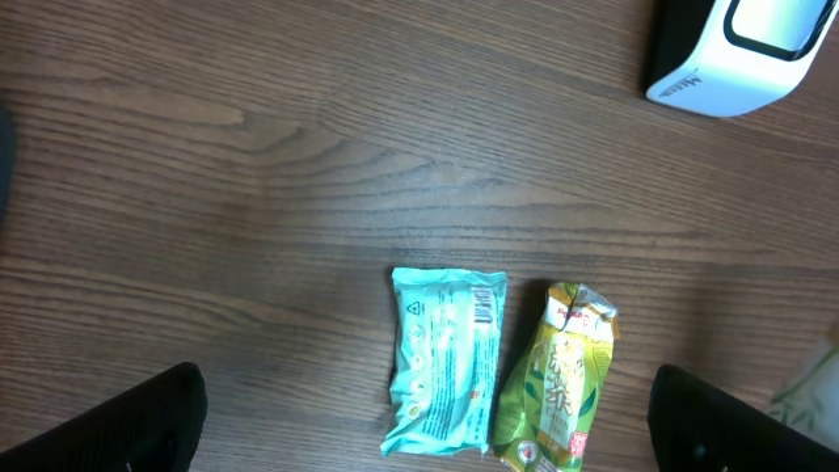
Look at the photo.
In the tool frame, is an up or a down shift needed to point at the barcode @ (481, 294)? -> down
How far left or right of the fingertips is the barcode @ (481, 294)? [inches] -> right 1.6 in
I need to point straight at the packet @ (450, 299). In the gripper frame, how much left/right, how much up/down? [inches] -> right 0.8 in, down 3.6 in
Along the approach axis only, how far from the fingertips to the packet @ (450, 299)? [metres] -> approx. 0.170 m
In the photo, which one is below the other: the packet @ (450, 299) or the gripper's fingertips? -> the gripper's fingertips
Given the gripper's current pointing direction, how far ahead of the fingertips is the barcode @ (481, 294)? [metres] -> approx. 0.178 m
